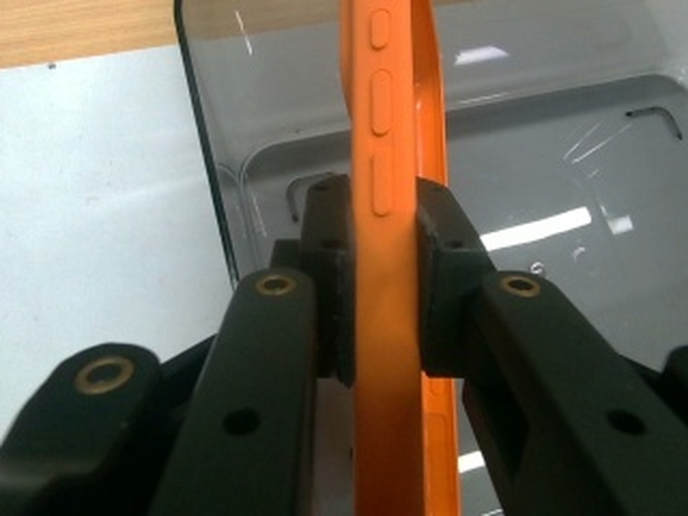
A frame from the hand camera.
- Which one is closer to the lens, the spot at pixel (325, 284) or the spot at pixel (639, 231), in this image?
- the spot at pixel (325, 284)
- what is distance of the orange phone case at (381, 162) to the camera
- ~9.6 cm
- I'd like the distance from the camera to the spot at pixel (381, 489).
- ~8.5 cm
